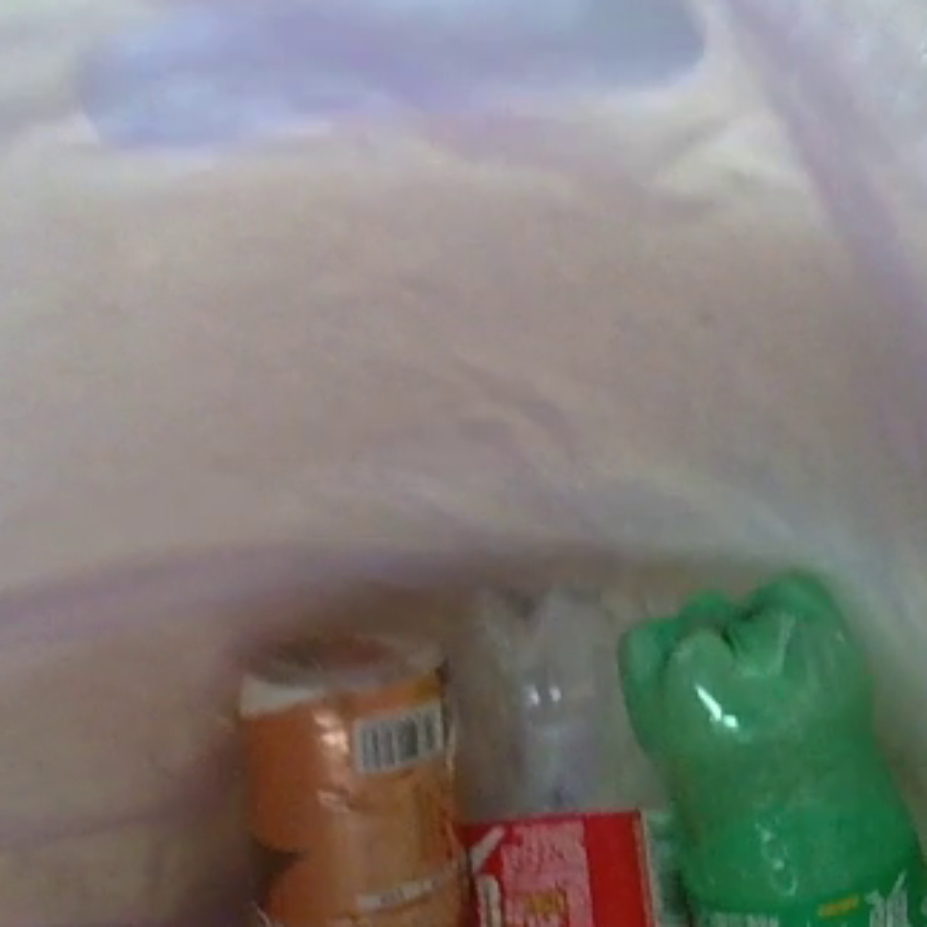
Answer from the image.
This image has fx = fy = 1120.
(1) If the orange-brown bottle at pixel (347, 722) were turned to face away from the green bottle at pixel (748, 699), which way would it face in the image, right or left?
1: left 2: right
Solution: 1
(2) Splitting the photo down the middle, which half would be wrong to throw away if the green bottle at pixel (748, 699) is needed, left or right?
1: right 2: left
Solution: 1
